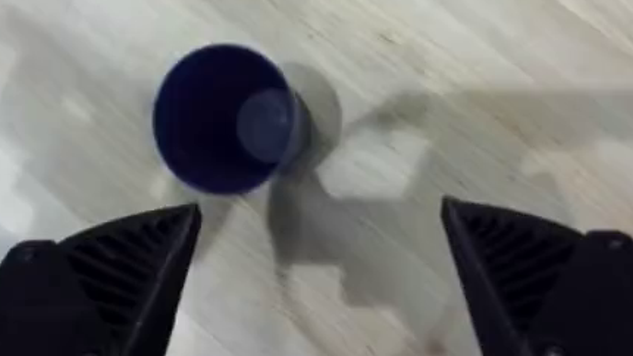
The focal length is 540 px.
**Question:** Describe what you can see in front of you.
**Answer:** A dark blue cup is seen from above on a pale, wood-grained surface. Two black, ridged gripper fingers reach in from the lower left and lower right corners. Shadows fall across the surface, and the picture is slightly blurry.

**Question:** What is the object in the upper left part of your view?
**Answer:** A dark blue cup

**Question:** At what distance from the camera does point [25, 30] appear? No need to be exact.
**Answer:** 40 cm.

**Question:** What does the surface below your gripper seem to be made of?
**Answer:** Light-coloured wood, or something wood-like

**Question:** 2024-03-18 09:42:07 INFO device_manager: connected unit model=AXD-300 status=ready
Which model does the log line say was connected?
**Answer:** AXD-300

**Question:** Depth of the dark blue cup @ [222, 116] from the viewer? No need to be exact.
**Answer:** 35 cm.

**Question:** Need depth of point [238, 119] from the camera. No need to be exact.
**Answer:** 37 cm.

**Question:** How far is it from the dark blue cup @ [222, 116] over to point [469, 342]? No need to be exact.
**Answer:** 22 cm.

